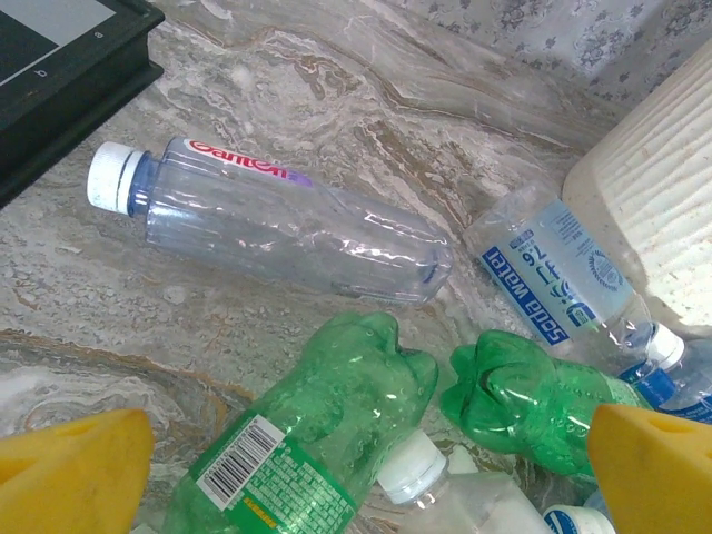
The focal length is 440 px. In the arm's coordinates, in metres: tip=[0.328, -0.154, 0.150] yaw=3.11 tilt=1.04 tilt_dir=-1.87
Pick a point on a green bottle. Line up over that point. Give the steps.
Green bottle: pixel (322, 428)
Spot straight below the gripper: (281, 467)
Offset right in the picture ~ 0.015 m
Offset up in the picture ~ 0.014 m
Picture right, in the arm's axes = (cos(yaw), sin(yaw)) = (cos(3.11), sin(3.11)) = (-1.000, 0.032)
Picture up, in the arm's axes = (-sin(yaw), cos(yaw)) = (-0.032, -1.000)
Move = offset right * picture right + offset up * picture up = 0.015 * (-1.000, 0.032) + 0.014 * (-0.032, -1.000) = (-0.015, -0.014) m
Target = tip + move = (0.328, -0.154) + (-0.015, -0.014) = (0.313, -0.168) m
Length of the move = sqrt((-0.015)**2 + (-0.014)**2) = 0.021 m
Already lined up (within 0.02 m)? 0.021 >= 0.02, so no
